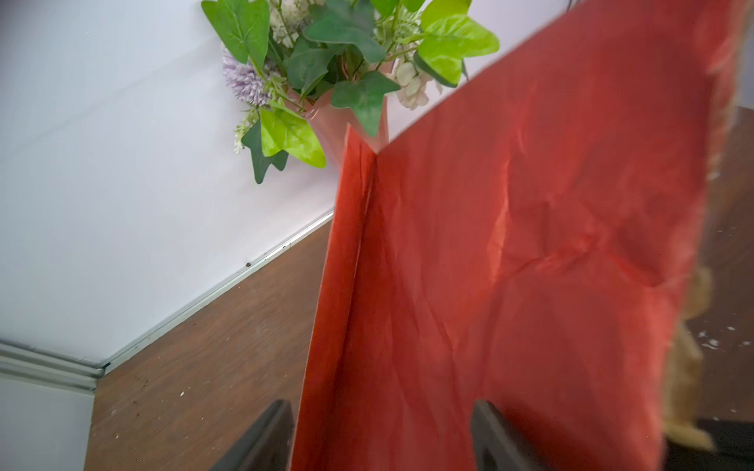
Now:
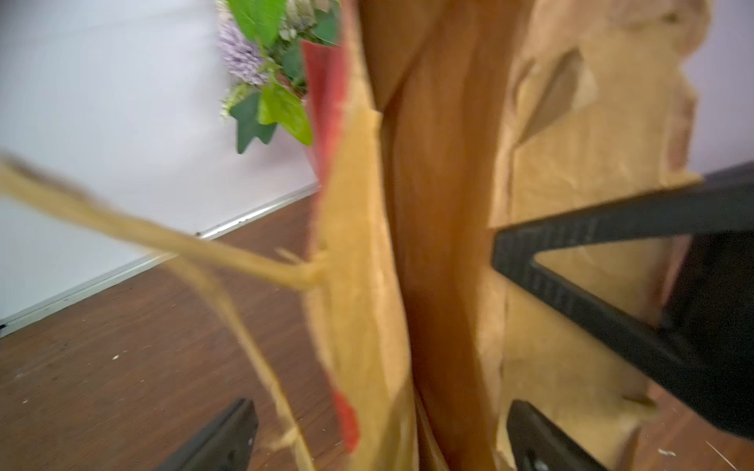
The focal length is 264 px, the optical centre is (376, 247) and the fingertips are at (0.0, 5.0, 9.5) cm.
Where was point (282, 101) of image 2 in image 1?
[286, 123]
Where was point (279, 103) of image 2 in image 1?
[283, 127]
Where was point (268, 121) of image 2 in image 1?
[273, 152]
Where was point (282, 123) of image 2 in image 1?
[290, 149]
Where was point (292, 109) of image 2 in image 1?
[299, 130]
